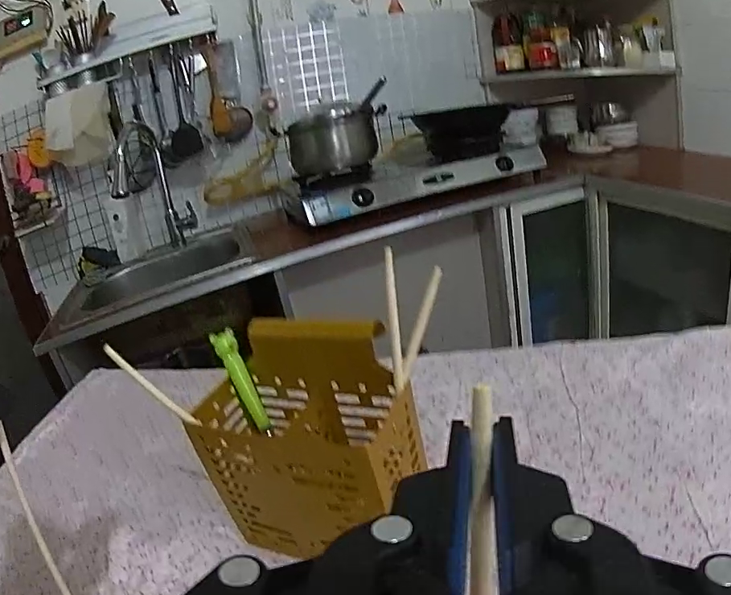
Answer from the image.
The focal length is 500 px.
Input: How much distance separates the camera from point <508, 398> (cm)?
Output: about 48.4 centimetres
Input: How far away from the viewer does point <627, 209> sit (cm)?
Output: about 124.8 centimetres
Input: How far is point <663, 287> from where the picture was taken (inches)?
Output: about 48.2 inches
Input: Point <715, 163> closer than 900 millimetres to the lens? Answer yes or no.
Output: no
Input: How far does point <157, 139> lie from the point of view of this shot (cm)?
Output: about 132.3 centimetres
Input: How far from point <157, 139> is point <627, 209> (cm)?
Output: about 138.5 centimetres
